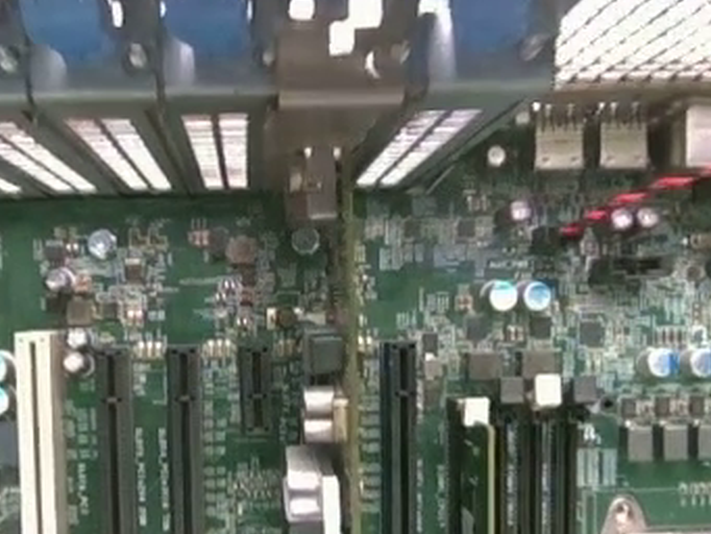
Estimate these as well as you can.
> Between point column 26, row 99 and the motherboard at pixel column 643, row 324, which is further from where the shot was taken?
The motherboard at pixel column 643, row 324.
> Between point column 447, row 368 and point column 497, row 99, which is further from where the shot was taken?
Point column 447, row 368.
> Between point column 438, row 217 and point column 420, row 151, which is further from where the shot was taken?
Point column 438, row 217.
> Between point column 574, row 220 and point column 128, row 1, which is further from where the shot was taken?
Point column 574, row 220.
